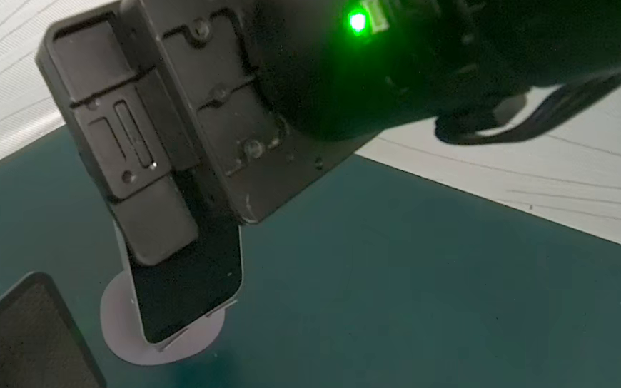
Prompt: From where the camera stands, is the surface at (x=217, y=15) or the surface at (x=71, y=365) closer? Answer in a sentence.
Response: Of the surface at (x=217, y=15) and the surface at (x=71, y=365), the lower depth value goes to the surface at (x=217, y=15).

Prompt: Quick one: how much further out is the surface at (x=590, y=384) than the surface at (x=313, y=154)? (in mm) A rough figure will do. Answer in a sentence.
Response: The surface at (x=590, y=384) is more remote from the camera than the surface at (x=313, y=154) by 181 millimetres.

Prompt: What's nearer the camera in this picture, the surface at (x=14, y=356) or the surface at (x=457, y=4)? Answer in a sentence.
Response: In the comparison between the surface at (x=14, y=356) and the surface at (x=457, y=4), the closer to the camera is the surface at (x=457, y=4).

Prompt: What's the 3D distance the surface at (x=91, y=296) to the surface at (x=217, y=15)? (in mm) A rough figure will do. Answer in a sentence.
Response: The distance separating the surface at (x=91, y=296) and the surface at (x=217, y=15) is roughly 257 millimetres.

